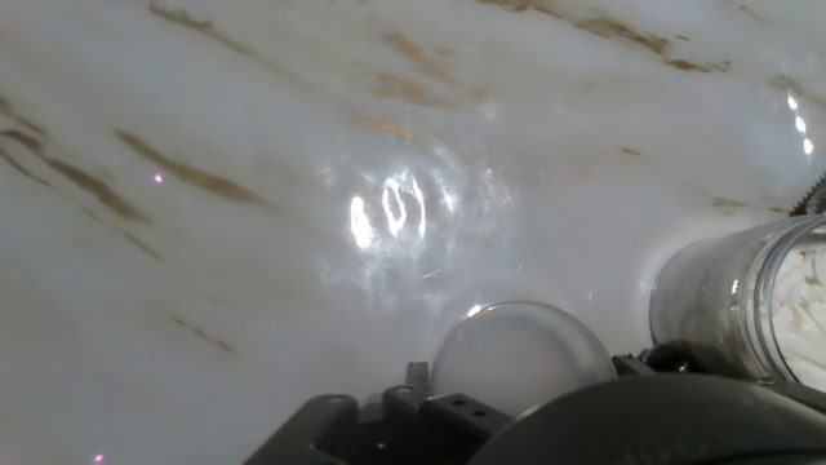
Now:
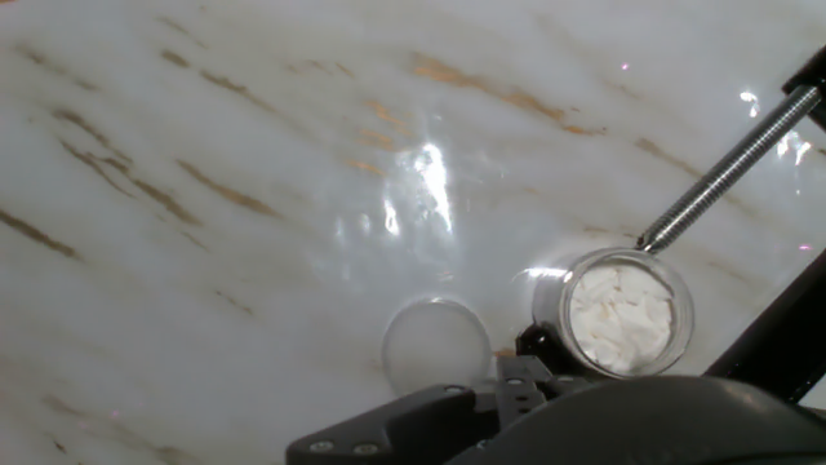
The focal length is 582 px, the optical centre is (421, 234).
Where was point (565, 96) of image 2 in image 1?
[667, 19]
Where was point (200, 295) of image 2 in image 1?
[149, 326]
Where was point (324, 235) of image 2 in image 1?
[333, 229]
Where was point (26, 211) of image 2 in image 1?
out of view
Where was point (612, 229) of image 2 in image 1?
[752, 202]
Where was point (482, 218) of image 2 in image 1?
[561, 195]
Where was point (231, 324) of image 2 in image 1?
[197, 369]
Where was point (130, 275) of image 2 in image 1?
[44, 301]
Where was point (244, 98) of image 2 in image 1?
[210, 39]
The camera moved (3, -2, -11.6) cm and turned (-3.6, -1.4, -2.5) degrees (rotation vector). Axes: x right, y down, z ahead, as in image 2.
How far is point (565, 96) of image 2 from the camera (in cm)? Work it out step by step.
Same point in image 1: (667, 19)
Lens distortion: small
Without the rotation = (667, 19) rotated by (3.6, 1.4, 2.5) degrees = (701, -14)
Disparity in x = 701 − 565 = 136 px
Pixels from centre = 701 − 421 = 280 px
Depth = (focal length × move right − pixels from centre × move ahead) / disparity = (582 × 3 − 280 × (-11.6)) / 136 = (1746 − (-3248)) / 136 = 4994 / 136 = 36.7 cm
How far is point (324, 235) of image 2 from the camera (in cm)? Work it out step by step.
Same point in image 1: (333, 229)
Lens distortion: small
Without the rotation = (333, 229) rotated by (3.6, 1.4, 2.5) degrees = (348, 189)
Disparity in y = 189 − 235 = -46 px
Pixels from centre = 189 − 234 = -45 px
Depth = (focal length × move down − pixels from centre × move ahead) / disparity = (582 × (-2) − (-45) × (-11.6)) / (-46) = (-1164 − 522) / (-46) = -1686 / (-46) = 36.7 cm
